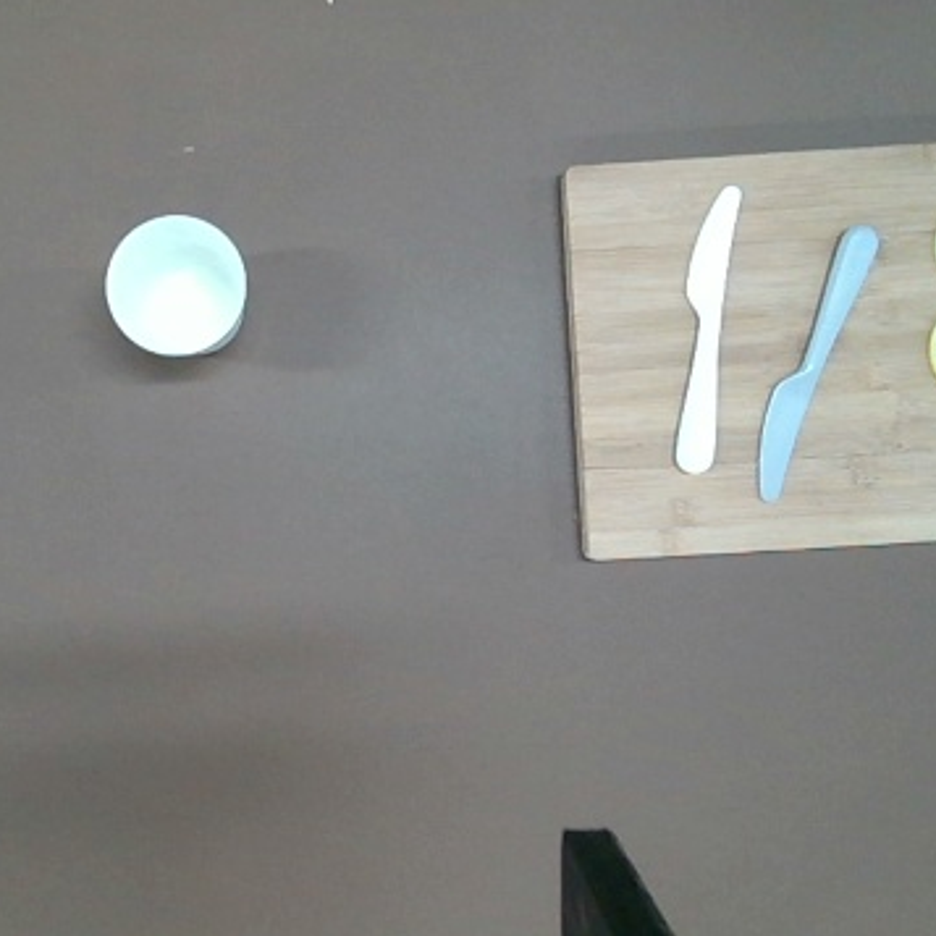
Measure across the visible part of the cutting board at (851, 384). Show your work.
Actual size ≈ 23.9 cm
Edge pixels: (838, 149), (861, 544)
Apparent size = √((861 − 838)² + (544 − 149)²) = 396 px
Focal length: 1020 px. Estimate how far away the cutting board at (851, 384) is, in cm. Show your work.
Depth = focal length × actual size / apparent size = 1020 × 23.9 / 396 = 61.6 cm
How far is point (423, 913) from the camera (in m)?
0.630
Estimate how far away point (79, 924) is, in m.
0.636
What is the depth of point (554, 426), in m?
0.624
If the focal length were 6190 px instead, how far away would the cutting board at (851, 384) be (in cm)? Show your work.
Depth = focal length × actual size / apparent size = 6190 × 23.9 / 396 = 373.6 cm
